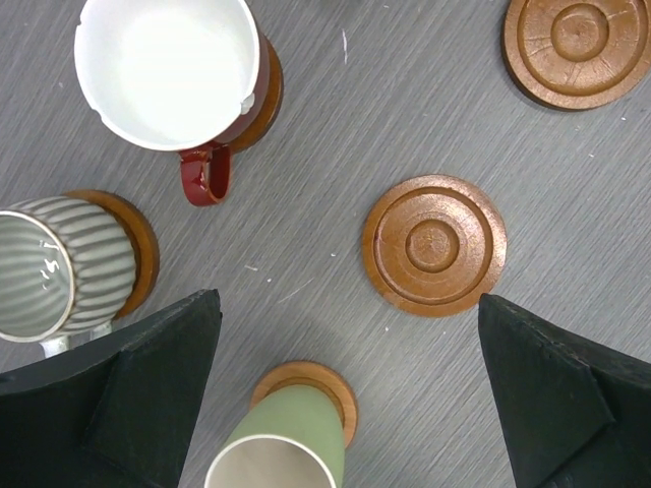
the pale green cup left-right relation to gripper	Left
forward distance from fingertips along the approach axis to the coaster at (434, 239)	0.138 meters
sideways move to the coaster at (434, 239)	Right by 0.064 meters
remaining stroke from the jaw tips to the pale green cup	0.009 meters
